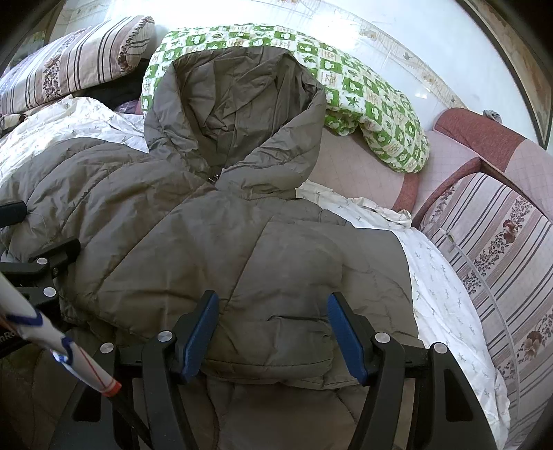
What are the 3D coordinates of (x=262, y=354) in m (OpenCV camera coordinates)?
(-0.006, 0.064, 0.105)

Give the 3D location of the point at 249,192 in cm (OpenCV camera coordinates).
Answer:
(-3.0, -5.9, 26.7)

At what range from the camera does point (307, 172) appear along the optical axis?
306mm

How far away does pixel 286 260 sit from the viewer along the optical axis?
149 mm

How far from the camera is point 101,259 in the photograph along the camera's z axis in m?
0.103

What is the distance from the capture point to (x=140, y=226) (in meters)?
0.129

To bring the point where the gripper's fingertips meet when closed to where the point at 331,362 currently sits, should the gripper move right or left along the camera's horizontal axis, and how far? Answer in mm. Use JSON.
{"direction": "right", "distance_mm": 36}

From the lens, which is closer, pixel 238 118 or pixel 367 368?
pixel 367 368

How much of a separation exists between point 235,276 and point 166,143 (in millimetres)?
237

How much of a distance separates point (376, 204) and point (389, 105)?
253 millimetres

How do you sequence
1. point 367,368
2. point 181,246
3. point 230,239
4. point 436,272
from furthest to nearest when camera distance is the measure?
1. point 436,272
2. point 230,239
3. point 181,246
4. point 367,368

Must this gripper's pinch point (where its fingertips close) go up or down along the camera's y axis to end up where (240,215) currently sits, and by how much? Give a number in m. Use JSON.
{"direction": "up", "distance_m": 0.055}

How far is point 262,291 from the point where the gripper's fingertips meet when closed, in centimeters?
0.8

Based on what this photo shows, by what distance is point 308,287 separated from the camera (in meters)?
0.135

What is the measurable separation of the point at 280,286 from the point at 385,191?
0.480 meters

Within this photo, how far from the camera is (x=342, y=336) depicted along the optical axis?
8.7 cm

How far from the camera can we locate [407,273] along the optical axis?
20.8 cm

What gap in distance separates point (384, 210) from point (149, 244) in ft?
1.707

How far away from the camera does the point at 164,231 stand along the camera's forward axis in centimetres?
13.7

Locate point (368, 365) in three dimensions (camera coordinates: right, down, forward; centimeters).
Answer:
(3.5, 4.6, 6.2)

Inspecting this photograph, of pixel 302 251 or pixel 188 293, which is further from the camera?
pixel 302 251

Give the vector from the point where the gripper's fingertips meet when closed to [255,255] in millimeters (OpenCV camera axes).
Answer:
(-13, -24, 21)

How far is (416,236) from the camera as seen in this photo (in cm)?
47.5

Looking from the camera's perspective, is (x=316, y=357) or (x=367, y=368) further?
(x=316, y=357)

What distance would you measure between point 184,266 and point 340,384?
0.430ft

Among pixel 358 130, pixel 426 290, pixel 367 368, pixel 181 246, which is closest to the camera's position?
pixel 367 368

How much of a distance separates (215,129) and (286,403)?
36.8cm
